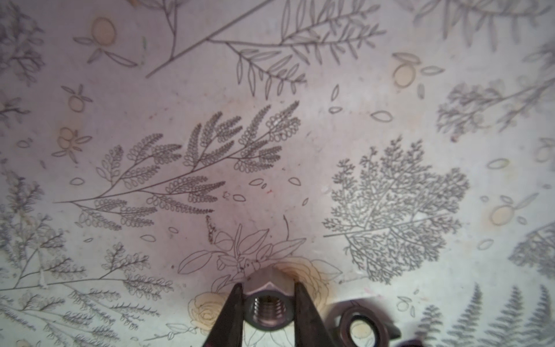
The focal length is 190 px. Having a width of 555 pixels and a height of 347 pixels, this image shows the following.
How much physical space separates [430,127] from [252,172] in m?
0.071

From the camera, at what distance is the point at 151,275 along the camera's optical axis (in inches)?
3.84

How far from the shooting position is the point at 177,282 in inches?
3.88

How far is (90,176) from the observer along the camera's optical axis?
8.4cm

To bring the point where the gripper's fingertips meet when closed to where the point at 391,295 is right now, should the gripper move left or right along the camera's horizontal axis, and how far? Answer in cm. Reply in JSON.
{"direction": "right", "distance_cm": 6.2}

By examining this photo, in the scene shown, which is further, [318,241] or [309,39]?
[318,241]

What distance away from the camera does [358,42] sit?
6.7 cm

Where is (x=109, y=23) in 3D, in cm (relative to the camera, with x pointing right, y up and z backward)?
(-5.6, 5.2, -6.8)

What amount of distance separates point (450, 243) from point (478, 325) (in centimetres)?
5.2

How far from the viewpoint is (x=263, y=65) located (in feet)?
0.231

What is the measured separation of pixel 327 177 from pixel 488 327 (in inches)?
4.62

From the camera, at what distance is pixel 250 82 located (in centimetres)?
7.2

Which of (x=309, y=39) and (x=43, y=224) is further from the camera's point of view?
(x=43, y=224)

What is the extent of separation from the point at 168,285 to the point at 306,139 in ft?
0.311

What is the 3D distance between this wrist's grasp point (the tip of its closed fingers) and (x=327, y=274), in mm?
30

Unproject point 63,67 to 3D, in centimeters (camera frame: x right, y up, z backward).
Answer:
(-7.7, 4.0, -7.2)

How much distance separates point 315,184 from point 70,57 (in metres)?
0.103

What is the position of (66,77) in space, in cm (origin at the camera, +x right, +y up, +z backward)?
(-7.6, 3.7, -7.3)

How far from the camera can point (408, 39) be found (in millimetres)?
67

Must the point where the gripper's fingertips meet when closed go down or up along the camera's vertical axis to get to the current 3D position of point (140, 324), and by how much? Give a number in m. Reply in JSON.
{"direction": "down", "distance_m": 0.022}

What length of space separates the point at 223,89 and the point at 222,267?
7.5 cm

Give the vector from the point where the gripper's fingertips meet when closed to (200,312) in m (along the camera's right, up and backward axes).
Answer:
(-0.036, -0.014, -0.009)

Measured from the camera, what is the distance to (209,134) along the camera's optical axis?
0.255 feet

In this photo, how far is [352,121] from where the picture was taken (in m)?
0.075
